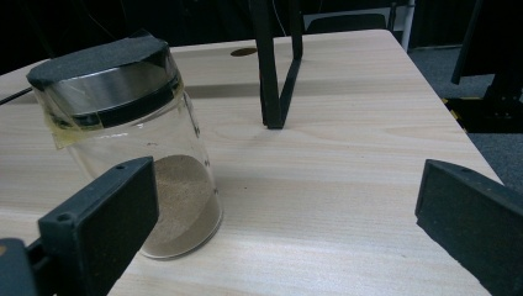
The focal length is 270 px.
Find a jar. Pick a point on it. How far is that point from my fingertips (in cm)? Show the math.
Where the fingertips would meet: at (282, 163), depth ≈ 11.2 cm
Jar: at (114, 99), depth ≈ 9.6 cm
Forward = object depth − fingertip depth = 9.6 − 11.2 = -1.6 cm
Right of the fingertips ≈ -6.2 cm
Down from the fingertips ≈ -2.4 cm
Total distance = √(forward² + right² + down²) = √((-1.6)² + (-6.2)² + (-2.4)²) = 6.8 cm
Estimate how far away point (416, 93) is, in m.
0.270
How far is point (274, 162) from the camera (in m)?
0.209
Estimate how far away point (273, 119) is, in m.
0.238
